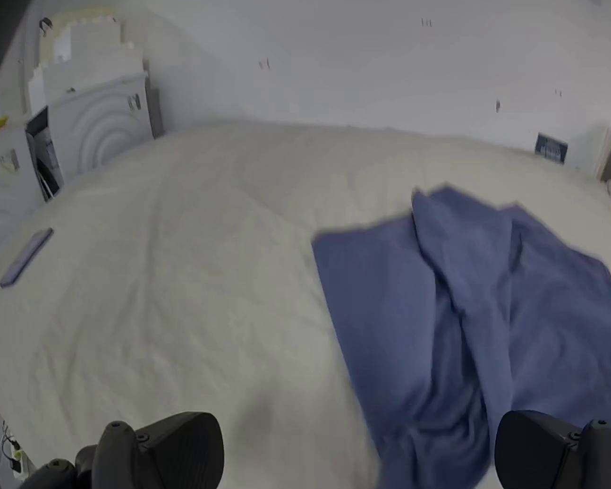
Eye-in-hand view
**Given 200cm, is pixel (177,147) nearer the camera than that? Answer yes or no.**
yes

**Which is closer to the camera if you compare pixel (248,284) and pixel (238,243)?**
pixel (248,284)

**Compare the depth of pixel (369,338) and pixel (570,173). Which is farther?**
pixel (570,173)

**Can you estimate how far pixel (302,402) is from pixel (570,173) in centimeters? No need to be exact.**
~118cm

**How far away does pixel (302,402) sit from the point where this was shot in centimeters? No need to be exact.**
~16cm

